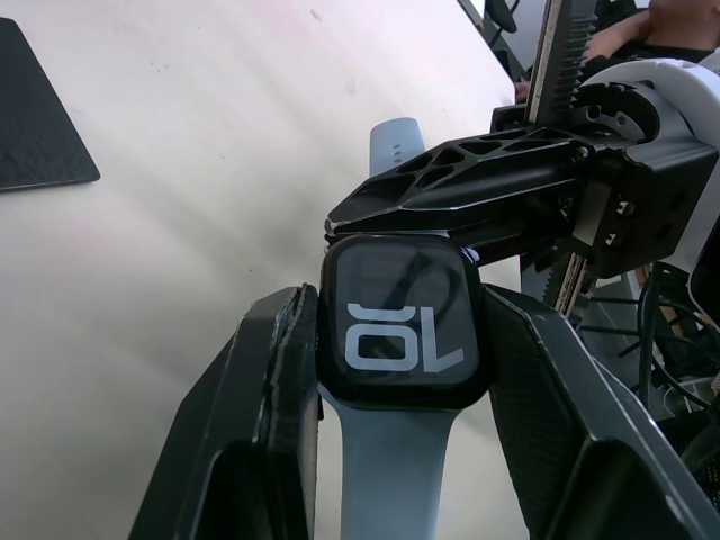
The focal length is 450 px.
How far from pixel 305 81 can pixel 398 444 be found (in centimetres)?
21.3

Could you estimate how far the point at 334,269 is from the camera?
0.095 m

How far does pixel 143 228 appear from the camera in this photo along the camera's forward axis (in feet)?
0.468

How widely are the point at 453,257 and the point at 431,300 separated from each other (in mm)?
12

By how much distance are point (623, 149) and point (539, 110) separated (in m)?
0.031

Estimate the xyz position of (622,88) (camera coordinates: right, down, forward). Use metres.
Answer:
(0.081, -0.054, 0.132)

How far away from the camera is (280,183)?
19.7cm

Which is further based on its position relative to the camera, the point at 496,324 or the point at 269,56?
the point at 269,56

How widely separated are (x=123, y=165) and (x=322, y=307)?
9.9 cm

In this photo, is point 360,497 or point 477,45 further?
point 477,45

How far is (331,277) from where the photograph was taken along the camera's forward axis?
9.4 centimetres

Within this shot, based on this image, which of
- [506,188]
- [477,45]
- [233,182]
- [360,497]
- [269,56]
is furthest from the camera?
[477,45]

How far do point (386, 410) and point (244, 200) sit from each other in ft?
0.395

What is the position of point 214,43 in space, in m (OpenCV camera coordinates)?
(-0.066, -0.102, 0.201)

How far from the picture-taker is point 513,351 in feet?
0.258

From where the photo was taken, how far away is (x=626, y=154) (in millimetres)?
115

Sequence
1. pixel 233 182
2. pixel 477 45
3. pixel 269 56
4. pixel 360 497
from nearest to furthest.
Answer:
pixel 360 497
pixel 233 182
pixel 269 56
pixel 477 45

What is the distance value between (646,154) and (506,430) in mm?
84

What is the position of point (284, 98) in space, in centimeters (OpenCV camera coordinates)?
(-3.7, -8.5, 22.3)

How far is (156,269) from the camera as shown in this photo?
14.0 cm

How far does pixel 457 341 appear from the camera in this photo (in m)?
0.086

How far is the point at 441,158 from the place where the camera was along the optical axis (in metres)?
0.114
